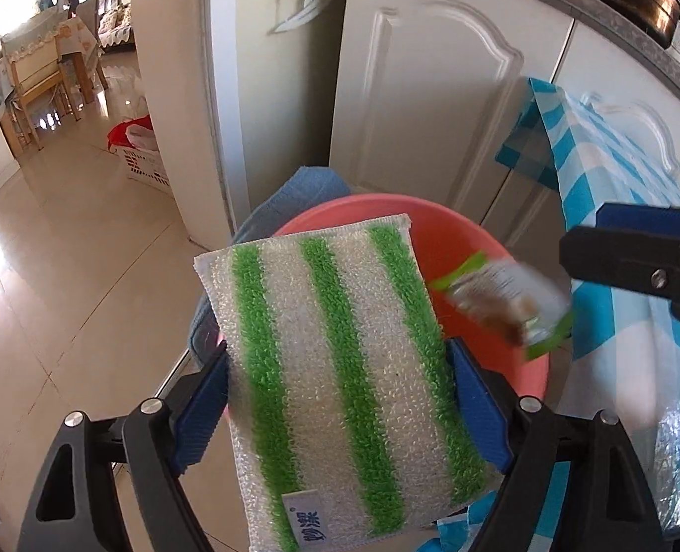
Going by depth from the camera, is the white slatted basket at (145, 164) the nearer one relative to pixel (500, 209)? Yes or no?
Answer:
No
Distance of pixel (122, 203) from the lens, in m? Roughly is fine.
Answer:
Approx. 0.90 meters
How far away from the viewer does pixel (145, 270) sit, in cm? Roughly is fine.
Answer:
Approx. 75 centimeters
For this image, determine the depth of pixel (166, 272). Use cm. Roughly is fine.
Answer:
Approx. 76 centimeters
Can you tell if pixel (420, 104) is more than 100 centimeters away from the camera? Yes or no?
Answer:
No
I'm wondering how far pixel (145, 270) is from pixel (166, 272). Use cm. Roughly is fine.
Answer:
Approx. 8 centimeters
